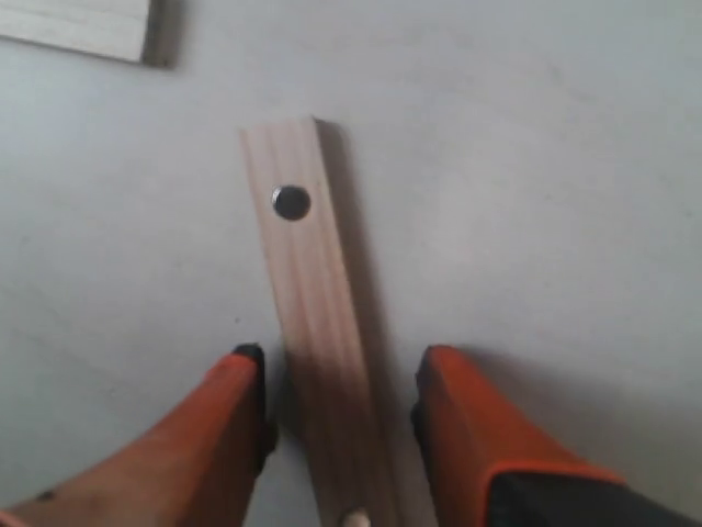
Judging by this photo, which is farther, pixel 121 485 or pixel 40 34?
pixel 40 34

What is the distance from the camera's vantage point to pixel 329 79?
0.12 meters

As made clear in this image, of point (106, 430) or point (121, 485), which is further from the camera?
point (106, 430)

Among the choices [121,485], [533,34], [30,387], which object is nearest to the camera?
[121,485]

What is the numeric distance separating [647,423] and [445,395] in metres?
0.06

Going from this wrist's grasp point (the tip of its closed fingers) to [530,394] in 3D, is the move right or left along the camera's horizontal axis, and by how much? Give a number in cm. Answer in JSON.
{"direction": "right", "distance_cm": 4.1}

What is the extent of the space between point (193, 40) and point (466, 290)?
82 mm

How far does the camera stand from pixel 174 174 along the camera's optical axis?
4.88 inches

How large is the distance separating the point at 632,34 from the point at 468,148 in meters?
0.04

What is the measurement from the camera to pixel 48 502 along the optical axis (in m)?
0.06

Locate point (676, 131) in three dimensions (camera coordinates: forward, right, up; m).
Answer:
(0.113, 0.067, 0.022)

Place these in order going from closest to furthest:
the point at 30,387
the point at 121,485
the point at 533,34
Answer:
1. the point at 121,485
2. the point at 533,34
3. the point at 30,387

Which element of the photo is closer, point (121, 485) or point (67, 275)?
point (121, 485)

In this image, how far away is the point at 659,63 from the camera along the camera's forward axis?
11.1cm

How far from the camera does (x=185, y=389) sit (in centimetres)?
13.0

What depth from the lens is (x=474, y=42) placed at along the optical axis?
114 mm

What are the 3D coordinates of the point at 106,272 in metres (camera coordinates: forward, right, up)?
(0.128, -0.057, -0.008)

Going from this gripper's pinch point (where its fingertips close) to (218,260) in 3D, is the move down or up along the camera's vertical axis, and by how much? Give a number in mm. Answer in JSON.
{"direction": "up", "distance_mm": 27}

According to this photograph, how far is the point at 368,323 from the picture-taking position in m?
0.12

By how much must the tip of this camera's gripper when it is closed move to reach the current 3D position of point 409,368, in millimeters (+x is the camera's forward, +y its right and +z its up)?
(4, 14, 3)

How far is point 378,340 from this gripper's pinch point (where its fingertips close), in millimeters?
12

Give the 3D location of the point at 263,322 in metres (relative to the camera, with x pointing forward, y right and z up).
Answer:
(0.126, -0.020, -0.019)

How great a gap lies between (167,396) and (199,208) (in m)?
0.05

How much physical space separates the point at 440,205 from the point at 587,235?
3.2 cm

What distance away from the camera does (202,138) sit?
0.12 m

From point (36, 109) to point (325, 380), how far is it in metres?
0.09

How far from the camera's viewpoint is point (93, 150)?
125 millimetres
